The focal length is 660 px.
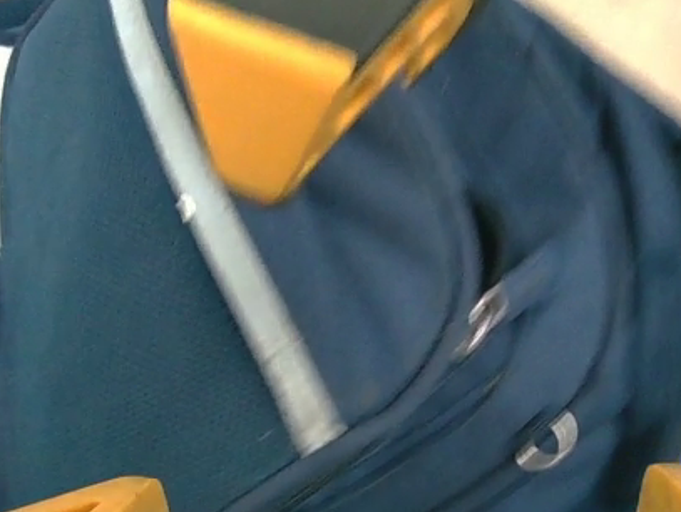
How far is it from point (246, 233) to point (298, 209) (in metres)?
0.015

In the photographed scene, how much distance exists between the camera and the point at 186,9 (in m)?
0.108

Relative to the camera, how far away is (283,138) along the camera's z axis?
11.9cm

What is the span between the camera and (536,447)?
0.203 m

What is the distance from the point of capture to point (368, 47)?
103mm

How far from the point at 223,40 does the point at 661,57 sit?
0.318m

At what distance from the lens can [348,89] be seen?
11.2 cm

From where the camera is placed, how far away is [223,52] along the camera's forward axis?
10.9cm

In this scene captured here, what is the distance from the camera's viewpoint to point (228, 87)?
113 mm

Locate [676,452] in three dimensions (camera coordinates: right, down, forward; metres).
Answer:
(0.113, 0.066, 0.210)

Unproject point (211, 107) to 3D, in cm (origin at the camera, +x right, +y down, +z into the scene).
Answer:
(-2.2, -2.6, 11.7)

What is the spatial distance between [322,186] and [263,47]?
0.056 metres

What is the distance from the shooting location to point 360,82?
0.114 metres

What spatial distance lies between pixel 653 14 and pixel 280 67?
337mm

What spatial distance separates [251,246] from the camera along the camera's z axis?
14.7cm

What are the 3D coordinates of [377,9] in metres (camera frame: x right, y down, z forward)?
(0.006, -0.038, 0.101)
